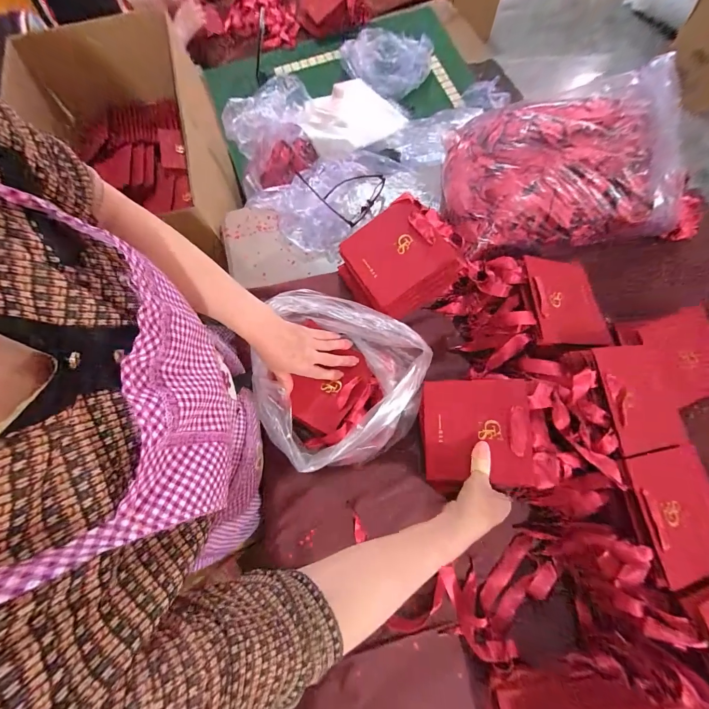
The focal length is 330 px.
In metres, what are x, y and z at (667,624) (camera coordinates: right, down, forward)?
(0.356, 0.308, 0.374)

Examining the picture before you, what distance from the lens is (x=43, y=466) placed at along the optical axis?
0.493ft

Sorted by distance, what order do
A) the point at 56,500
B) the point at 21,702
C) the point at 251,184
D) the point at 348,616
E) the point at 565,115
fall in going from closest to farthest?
the point at 21,702
the point at 56,500
the point at 348,616
the point at 565,115
the point at 251,184

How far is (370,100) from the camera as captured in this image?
0.969 meters

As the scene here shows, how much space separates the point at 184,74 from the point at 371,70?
566 millimetres

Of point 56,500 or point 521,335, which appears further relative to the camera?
point 521,335

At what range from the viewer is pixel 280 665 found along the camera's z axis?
0.239 metres

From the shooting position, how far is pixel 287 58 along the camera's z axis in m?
1.226

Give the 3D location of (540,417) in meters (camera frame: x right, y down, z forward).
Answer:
(0.251, 0.086, 0.445)

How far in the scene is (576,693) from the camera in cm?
38.4

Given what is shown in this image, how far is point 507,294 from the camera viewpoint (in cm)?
52.8

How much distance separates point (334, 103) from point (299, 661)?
129.1 centimetres

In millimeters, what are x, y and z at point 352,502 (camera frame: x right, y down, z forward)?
(-3, 229, 510)

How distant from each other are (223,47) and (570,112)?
4.777ft

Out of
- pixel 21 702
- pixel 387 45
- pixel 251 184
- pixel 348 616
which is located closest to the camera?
pixel 21 702

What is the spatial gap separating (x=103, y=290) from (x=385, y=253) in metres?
0.415

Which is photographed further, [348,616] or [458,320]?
[458,320]

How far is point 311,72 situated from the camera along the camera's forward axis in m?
1.230

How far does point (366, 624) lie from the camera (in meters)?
0.317

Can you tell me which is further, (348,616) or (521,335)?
(521,335)

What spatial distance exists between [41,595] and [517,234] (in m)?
0.676

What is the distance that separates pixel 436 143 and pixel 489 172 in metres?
0.408

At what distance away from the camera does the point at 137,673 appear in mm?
167
